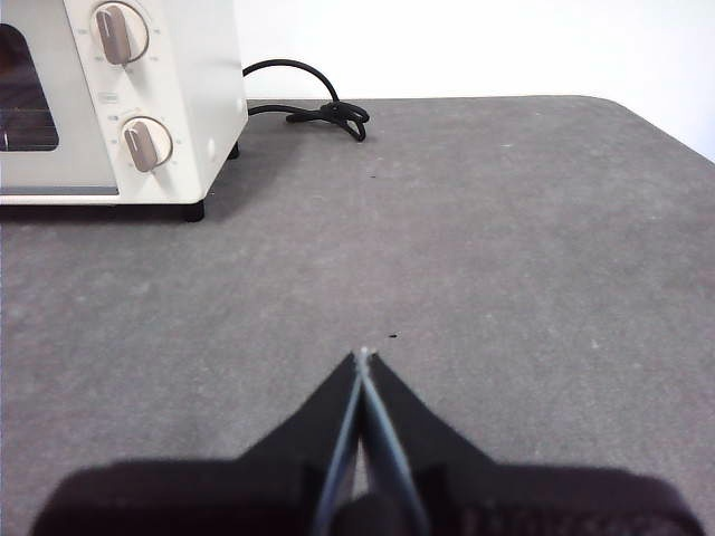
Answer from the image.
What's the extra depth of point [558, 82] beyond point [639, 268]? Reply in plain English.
Depth difference is 36.9 cm.
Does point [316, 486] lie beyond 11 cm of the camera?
Nope
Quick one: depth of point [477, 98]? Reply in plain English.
About 76.1 cm.
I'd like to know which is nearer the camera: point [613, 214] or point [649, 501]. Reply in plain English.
Point [649, 501] is nearer the lens.
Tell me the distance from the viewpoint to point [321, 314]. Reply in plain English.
Its depth is about 33.3 cm.
